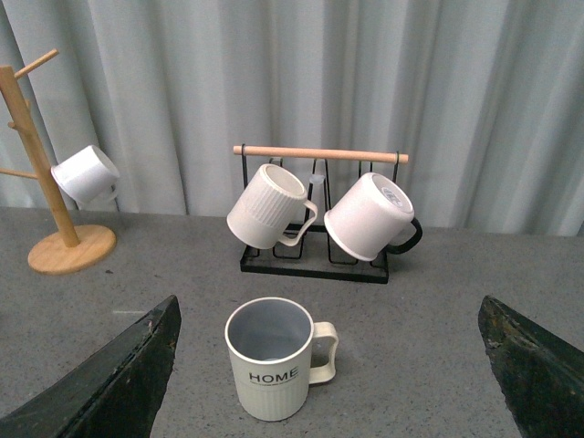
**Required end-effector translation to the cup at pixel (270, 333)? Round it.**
Move 3 cm to the left, 23 cm down and 21 cm forward.

